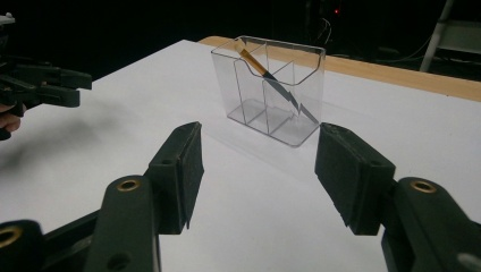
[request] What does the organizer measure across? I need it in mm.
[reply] 132 millimetres
